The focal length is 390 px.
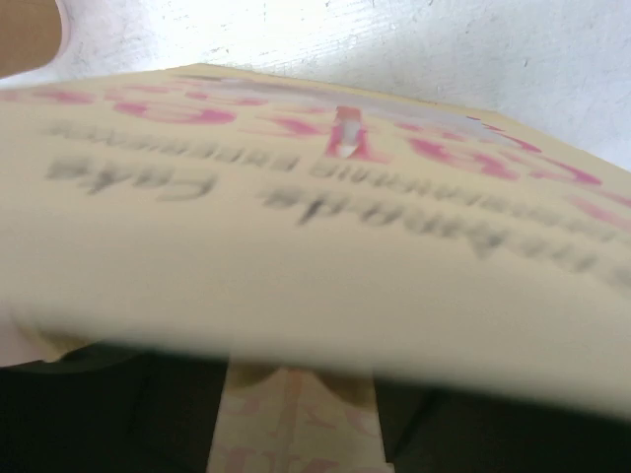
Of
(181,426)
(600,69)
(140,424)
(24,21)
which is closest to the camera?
(140,424)

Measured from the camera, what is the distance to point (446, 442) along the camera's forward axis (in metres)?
0.06

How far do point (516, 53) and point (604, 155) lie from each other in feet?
0.32

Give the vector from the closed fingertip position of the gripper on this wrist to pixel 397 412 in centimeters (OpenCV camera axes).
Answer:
(2.6, 2.5, -5.4)

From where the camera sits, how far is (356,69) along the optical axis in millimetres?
257

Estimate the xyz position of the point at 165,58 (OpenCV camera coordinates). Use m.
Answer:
(-0.103, -0.126, 0.266)

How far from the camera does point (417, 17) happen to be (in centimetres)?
23.9

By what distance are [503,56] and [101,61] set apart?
0.27 metres

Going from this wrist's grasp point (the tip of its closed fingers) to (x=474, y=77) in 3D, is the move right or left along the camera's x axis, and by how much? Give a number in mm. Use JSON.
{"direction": "right", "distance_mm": 111}

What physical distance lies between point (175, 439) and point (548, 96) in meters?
0.29

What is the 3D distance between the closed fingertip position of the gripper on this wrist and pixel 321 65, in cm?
17.3

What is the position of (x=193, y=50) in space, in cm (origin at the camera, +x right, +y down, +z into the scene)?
(-8.1, -12.9, 26.1)

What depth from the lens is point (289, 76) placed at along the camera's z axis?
10.36 inches

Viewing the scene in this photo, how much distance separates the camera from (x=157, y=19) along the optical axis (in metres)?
0.25

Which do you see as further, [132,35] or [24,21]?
[132,35]

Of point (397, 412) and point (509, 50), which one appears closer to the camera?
point (397, 412)

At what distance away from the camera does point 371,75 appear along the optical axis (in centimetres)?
25.8

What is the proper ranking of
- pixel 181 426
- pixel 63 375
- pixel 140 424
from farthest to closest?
pixel 181 426
pixel 140 424
pixel 63 375

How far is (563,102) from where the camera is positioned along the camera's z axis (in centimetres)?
25.3

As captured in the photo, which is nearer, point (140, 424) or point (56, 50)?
point (140, 424)

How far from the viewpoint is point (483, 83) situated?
0.25 meters

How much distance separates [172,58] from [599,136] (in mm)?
298

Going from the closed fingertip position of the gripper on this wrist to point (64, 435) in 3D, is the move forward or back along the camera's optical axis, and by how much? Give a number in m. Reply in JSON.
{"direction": "back", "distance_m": 0.094}

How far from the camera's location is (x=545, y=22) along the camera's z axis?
23.4cm

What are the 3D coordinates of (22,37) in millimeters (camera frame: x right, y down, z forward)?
(-168, -117, 221)

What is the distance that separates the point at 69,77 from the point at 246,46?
0.444ft

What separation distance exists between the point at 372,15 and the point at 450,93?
7.1 centimetres
